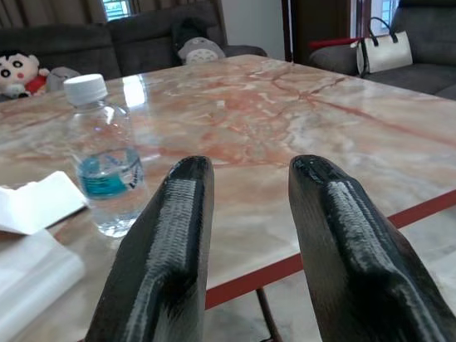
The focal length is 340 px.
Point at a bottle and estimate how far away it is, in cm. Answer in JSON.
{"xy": [110, 172], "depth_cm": 25.6}
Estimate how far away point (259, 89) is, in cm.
65.3
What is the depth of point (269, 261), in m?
0.24
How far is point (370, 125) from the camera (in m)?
0.43
